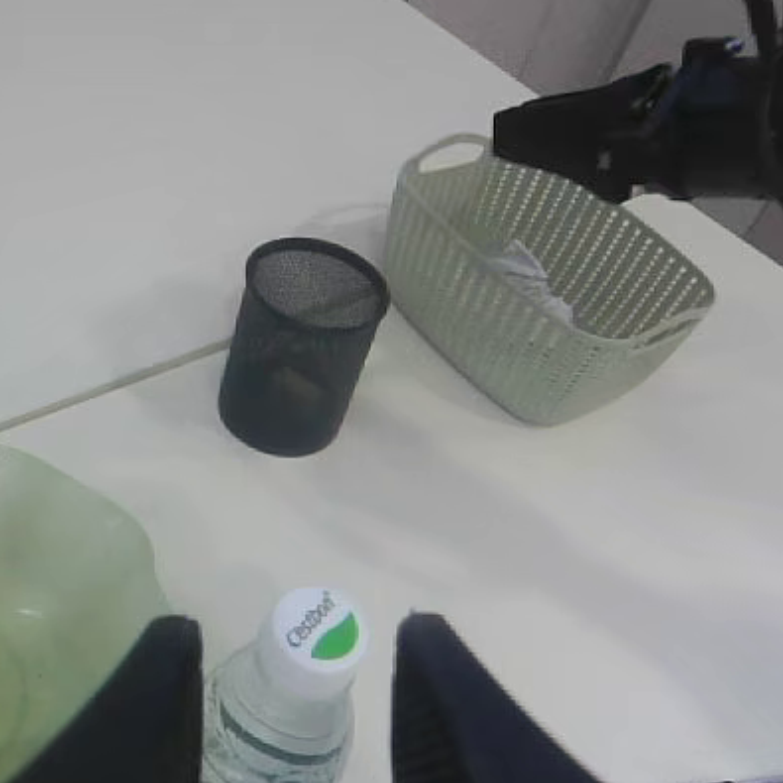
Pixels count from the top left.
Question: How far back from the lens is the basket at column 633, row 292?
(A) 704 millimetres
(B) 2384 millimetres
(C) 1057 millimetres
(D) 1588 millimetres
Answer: (A) 704 millimetres

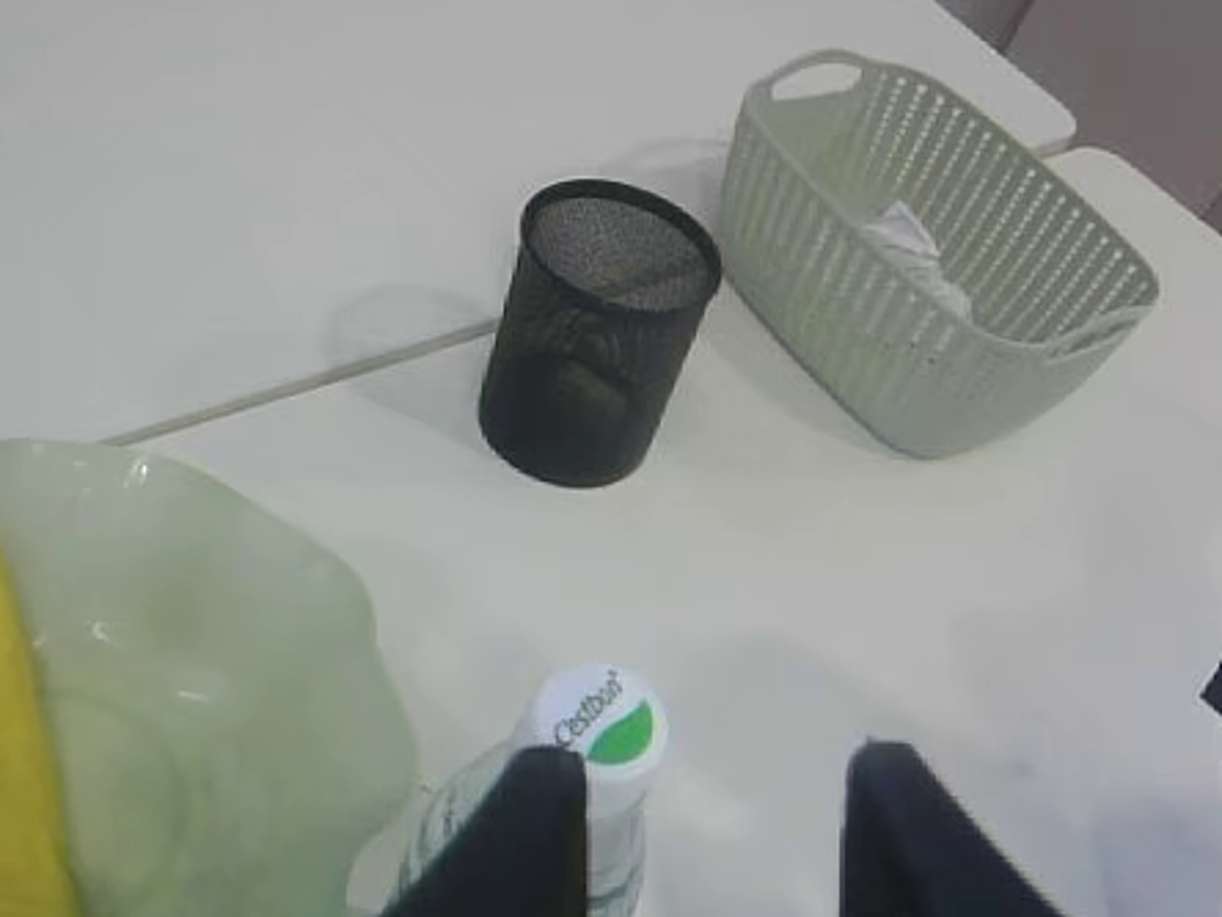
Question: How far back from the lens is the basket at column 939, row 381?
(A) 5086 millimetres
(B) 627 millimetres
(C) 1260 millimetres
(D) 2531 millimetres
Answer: (B) 627 millimetres

